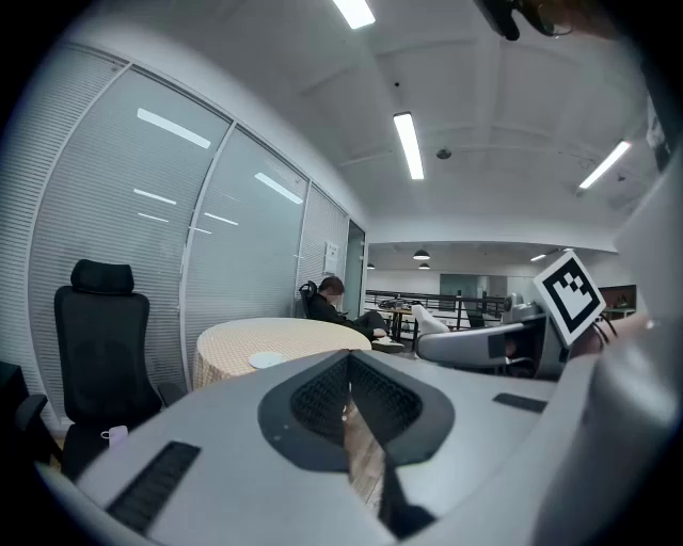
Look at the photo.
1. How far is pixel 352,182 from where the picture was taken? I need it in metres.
~2.932 metres
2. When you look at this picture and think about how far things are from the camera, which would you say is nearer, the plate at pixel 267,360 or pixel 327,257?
The plate at pixel 267,360
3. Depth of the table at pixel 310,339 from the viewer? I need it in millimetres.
~878 millimetres
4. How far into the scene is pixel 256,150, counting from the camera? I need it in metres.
~1.177 metres
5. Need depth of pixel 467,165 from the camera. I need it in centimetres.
~221.4 centimetres
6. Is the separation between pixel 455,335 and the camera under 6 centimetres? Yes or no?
No
